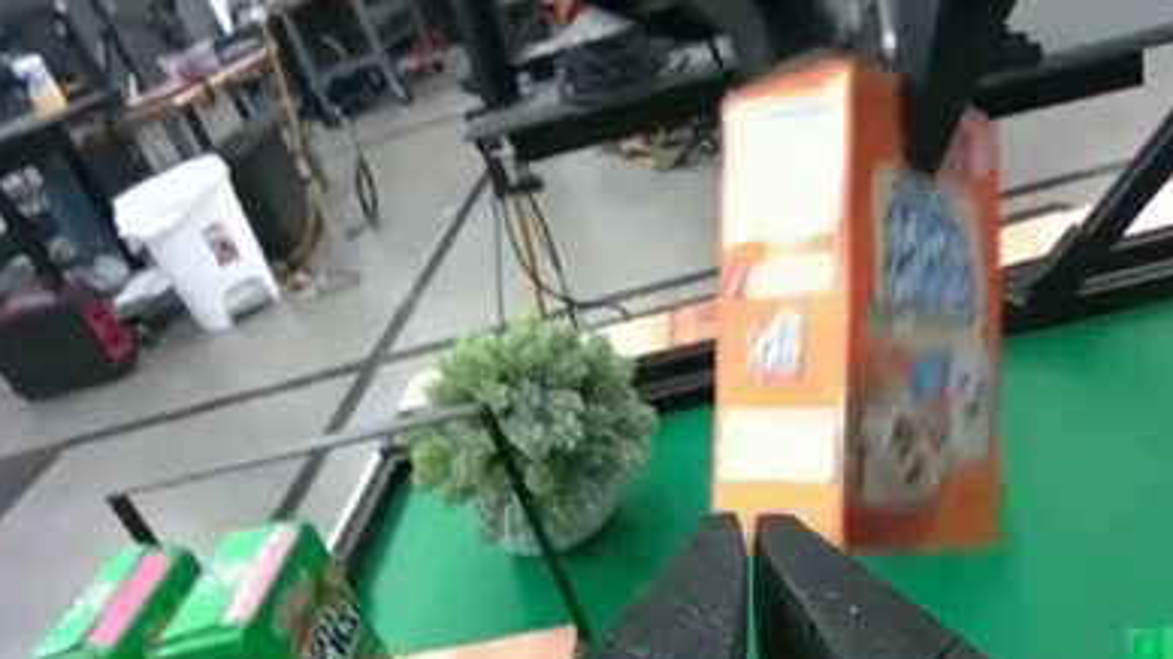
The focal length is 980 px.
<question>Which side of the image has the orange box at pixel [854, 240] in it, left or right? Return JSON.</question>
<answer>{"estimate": "right"}</answer>
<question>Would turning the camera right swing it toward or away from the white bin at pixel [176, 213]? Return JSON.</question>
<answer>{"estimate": "away from"}</answer>
